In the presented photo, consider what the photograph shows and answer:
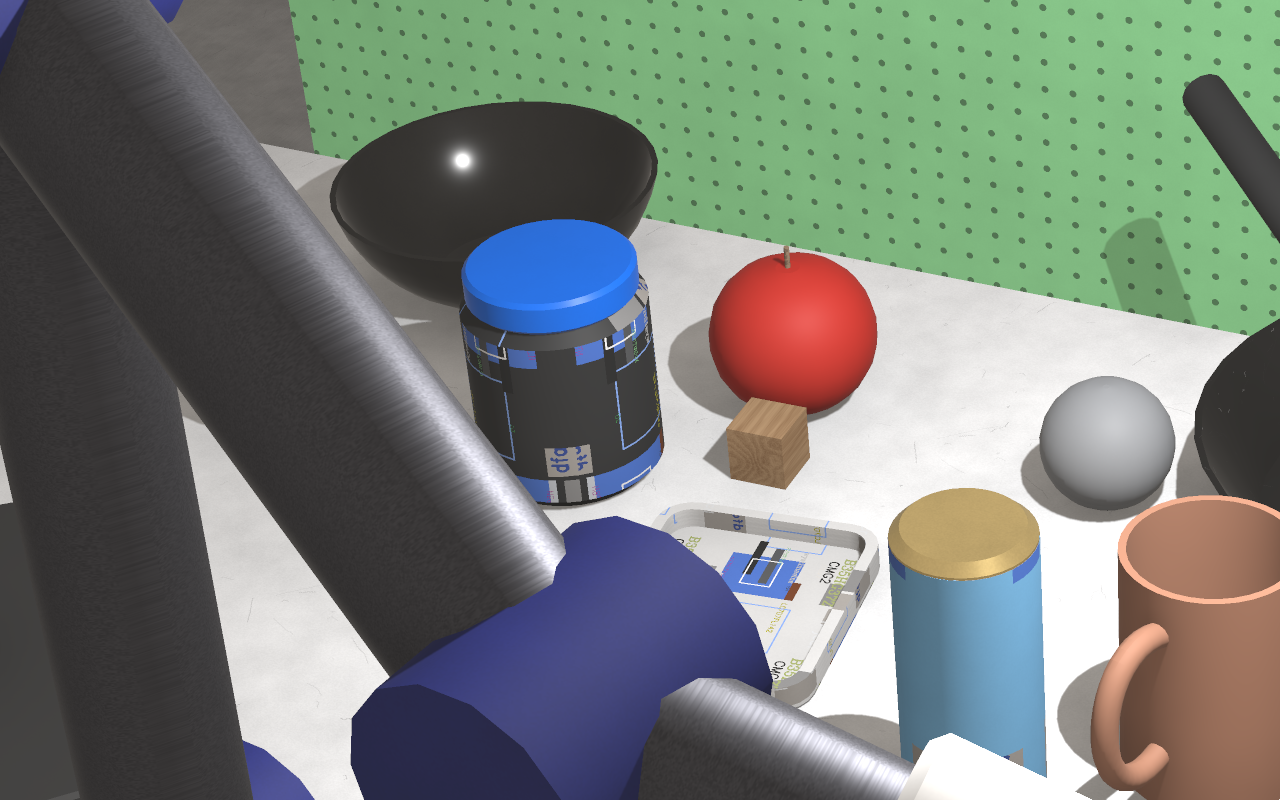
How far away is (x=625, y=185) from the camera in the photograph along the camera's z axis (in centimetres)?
152.7

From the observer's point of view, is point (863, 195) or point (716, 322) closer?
point (716, 322)

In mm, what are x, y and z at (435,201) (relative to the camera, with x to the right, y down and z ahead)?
(-103, -100, 1555)

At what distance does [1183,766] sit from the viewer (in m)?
1.128

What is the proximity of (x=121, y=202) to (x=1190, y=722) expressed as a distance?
0.571 meters

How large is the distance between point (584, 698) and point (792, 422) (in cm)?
73.9

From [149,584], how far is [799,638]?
0.504 meters

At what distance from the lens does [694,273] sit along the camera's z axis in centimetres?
150.7

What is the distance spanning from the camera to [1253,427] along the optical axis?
1.313 m

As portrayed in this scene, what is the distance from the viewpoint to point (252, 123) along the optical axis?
3799 mm

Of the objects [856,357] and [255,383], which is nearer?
[255,383]

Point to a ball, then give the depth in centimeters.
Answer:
(1107,443), 127.0 centimeters

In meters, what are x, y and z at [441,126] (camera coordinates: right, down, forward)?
(-0.100, -0.138, 1.559)

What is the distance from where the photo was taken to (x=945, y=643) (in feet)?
3.525

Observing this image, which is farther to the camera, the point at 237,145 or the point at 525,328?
the point at 525,328

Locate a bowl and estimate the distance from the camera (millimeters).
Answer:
(486, 185), 1563 millimeters

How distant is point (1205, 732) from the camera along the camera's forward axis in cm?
111.6

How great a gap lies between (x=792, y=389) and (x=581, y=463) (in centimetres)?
10.1

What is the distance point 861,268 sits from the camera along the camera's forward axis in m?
1.496
